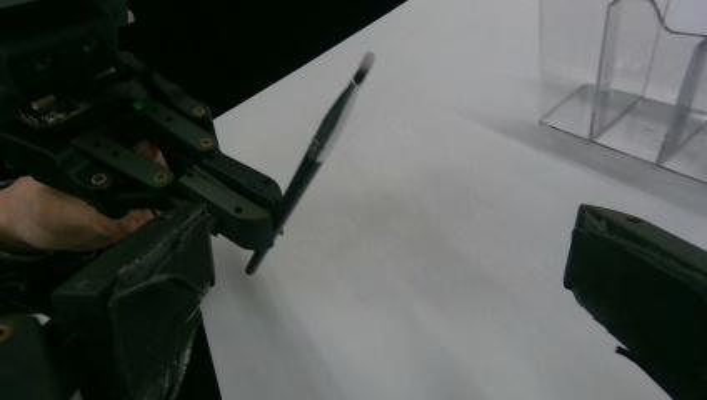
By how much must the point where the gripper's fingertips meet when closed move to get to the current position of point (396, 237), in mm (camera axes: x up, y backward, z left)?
(-18, -146, -23)

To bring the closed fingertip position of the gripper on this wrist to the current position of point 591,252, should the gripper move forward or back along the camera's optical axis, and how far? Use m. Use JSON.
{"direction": "back", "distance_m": 0.033}

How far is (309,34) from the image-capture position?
0.97 metres

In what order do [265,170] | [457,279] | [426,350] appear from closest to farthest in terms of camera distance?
1. [426,350]
2. [457,279]
3. [265,170]

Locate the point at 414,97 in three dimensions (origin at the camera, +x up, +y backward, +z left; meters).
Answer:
(0.103, -0.361, -0.062)

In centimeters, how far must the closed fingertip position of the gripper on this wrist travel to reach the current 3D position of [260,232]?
5.5

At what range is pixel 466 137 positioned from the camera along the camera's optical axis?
298 millimetres

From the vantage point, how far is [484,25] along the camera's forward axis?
40.4 cm

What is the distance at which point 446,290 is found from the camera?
219mm

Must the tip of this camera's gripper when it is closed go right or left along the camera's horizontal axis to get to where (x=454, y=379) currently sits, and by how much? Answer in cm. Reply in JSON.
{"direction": "right", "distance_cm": 4.4}

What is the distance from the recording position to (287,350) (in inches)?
9.06

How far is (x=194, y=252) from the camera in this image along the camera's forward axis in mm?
80

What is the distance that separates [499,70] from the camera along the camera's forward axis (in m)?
0.34

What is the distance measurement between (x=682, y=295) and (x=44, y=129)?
0.685 ft

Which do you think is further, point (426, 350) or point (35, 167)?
point (426, 350)

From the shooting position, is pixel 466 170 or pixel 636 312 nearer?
pixel 636 312

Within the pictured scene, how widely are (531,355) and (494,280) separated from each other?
0.146 ft

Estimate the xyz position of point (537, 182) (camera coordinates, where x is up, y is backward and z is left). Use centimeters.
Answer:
(1.2, -24.6, -12.7)

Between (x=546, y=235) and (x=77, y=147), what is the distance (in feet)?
0.81

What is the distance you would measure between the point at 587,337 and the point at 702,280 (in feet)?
0.46

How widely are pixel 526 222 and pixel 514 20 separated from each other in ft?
0.89

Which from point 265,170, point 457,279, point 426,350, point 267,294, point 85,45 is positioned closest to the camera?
point 85,45

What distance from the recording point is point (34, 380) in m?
0.05

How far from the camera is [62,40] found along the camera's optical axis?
0.14 metres

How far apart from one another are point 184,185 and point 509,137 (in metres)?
0.24

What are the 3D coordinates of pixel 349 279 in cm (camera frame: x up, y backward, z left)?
(-5.4, -24.9, 0.2)

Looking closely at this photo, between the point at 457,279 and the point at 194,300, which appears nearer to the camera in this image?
the point at 194,300
